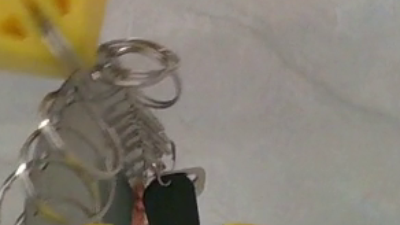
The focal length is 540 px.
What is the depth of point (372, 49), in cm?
46.1
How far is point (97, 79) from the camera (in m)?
0.132
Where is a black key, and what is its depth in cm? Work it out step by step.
Position in the image: (172, 215)
Edge pixels: (146, 218), (198, 208)
Span in the image = √((198 − 146)² + (218 − 208)²) = 53 px
Actual span ≈ 1.3 cm
Depth = focal length × actual span / span in the image = 540 × 1.3 / 53 = 13.2 cm
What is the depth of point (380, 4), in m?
0.499
